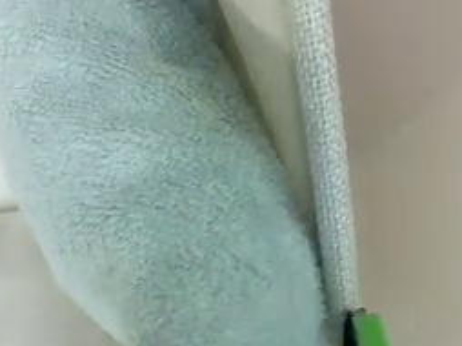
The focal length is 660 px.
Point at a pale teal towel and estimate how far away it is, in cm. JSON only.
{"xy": [139, 192], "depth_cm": 13.4}
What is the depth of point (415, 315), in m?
0.34
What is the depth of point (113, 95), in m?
0.14
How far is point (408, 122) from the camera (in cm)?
27.9
